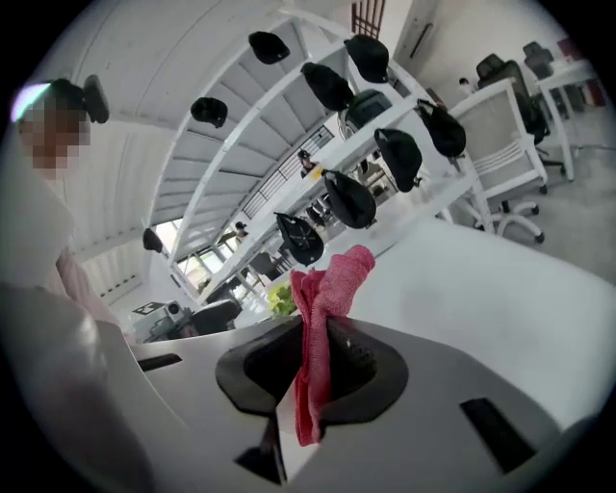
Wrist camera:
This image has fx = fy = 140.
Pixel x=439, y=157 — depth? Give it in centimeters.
Roughly 73.0 centimeters.
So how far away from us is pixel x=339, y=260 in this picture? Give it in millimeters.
Roughly 116 millimeters.
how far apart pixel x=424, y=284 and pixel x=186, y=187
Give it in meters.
Roughly 1.683 meters.
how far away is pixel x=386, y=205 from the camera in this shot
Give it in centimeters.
Roughly 97.7 centimeters.
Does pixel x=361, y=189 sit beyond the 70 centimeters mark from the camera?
No.
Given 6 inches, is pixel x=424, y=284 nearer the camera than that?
No.
